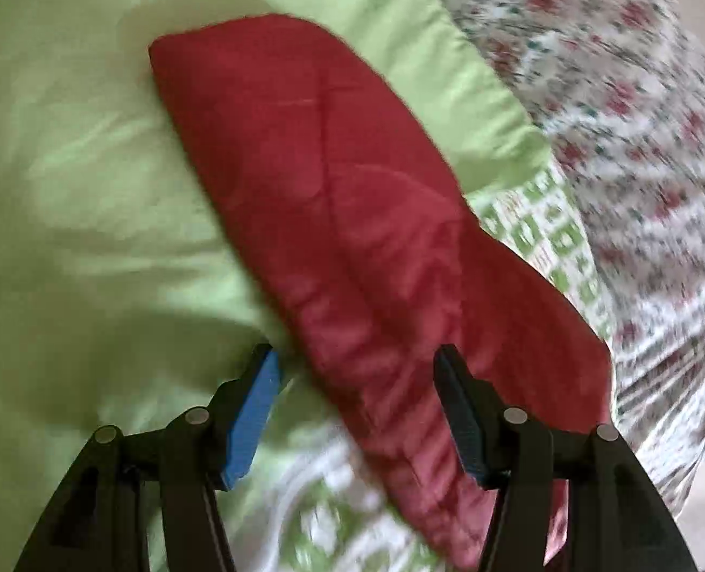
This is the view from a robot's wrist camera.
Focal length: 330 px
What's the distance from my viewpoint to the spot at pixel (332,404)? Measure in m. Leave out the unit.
0.121
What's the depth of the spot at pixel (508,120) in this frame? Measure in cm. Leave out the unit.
29.8
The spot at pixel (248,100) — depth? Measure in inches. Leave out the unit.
3.9
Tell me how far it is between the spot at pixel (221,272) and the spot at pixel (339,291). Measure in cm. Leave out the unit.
4.1
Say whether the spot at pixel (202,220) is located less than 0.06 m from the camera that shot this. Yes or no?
No.
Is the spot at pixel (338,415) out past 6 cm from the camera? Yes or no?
Yes.
